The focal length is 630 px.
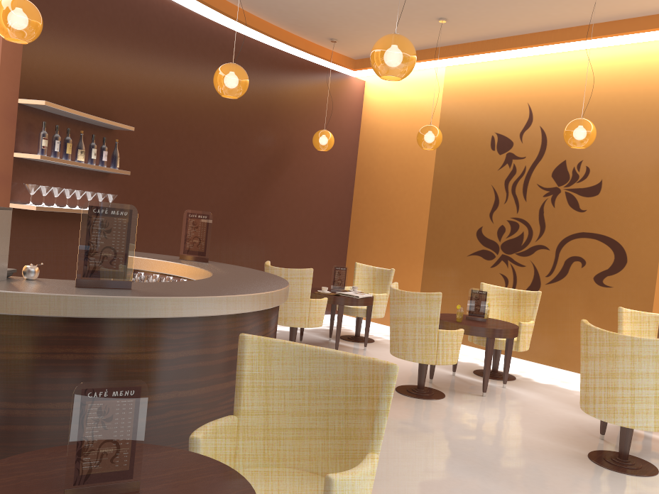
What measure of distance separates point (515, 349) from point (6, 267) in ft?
17.6

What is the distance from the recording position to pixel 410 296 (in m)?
5.67

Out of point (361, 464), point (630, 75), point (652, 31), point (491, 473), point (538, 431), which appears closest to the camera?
point (361, 464)

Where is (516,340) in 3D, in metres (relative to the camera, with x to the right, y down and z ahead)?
(2.05, 1.02, 6.84)

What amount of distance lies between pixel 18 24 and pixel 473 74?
5.97 m

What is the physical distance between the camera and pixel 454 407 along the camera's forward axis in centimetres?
564

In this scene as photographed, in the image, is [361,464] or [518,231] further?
[518,231]

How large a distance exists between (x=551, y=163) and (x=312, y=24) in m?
3.44

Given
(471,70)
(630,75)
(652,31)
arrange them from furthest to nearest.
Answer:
(471,70) → (630,75) → (652,31)

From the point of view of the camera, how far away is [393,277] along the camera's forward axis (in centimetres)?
836

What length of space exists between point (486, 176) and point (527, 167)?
58 cm

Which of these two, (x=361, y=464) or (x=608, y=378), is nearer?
(x=361, y=464)

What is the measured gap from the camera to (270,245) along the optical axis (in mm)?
8828

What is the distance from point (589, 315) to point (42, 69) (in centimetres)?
617

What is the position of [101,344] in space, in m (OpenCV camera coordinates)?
(-1.04, 0.44, 2.87)

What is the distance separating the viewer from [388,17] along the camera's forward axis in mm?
7407

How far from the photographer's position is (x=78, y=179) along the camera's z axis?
20.0 feet

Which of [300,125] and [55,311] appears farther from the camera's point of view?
[300,125]

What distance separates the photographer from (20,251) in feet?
17.9

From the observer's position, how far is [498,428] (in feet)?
16.8

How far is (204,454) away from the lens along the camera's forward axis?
242cm

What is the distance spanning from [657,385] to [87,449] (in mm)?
3770

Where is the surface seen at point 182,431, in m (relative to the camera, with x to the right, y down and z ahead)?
(-0.74, 0.93, 3.17)
